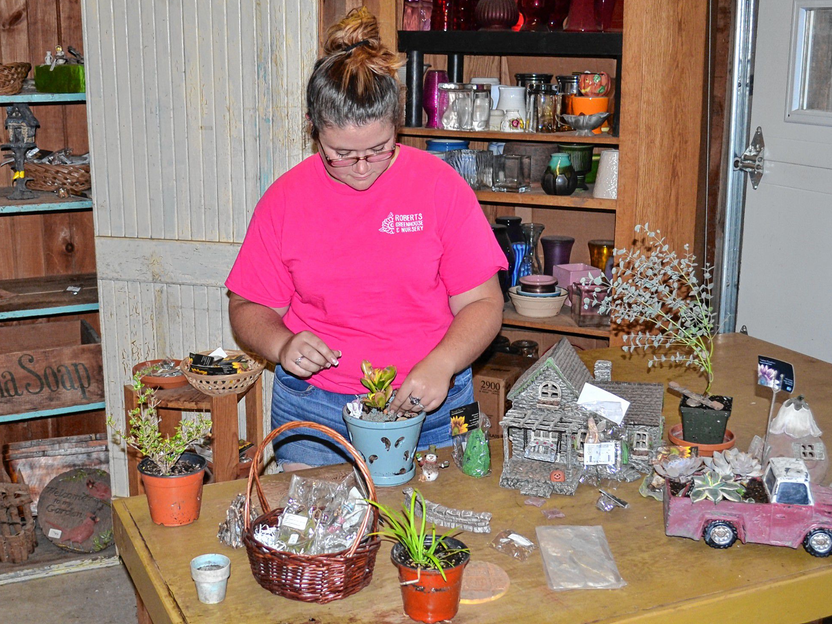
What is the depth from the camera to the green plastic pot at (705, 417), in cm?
204.1
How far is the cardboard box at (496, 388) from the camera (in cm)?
360.2
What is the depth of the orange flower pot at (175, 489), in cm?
184.2
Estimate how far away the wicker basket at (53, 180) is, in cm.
363.1
